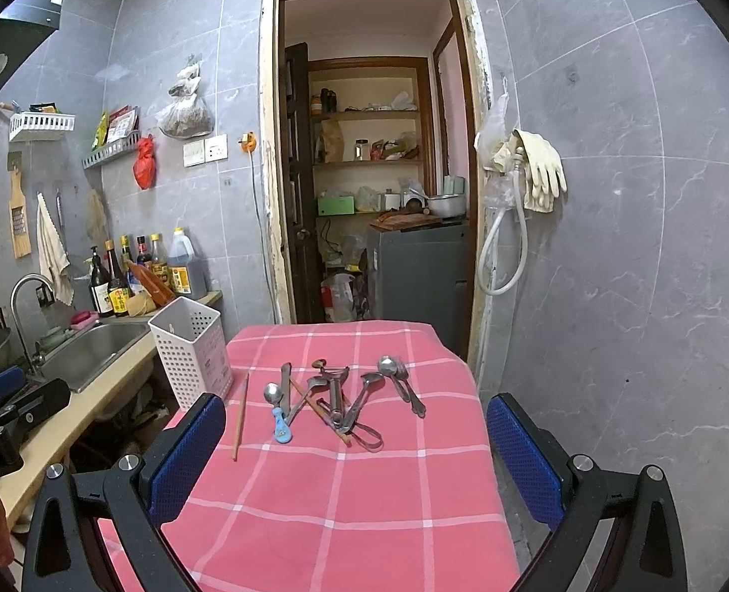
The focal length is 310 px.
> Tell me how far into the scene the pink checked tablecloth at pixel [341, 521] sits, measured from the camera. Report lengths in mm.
257
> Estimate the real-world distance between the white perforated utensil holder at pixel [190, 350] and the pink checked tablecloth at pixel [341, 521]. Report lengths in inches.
12.1
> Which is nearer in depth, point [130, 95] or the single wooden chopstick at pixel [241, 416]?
single wooden chopstick at pixel [241, 416]
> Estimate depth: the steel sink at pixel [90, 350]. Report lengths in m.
0.736
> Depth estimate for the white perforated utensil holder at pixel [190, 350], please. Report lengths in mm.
390
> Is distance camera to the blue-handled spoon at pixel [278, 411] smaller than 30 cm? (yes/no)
no
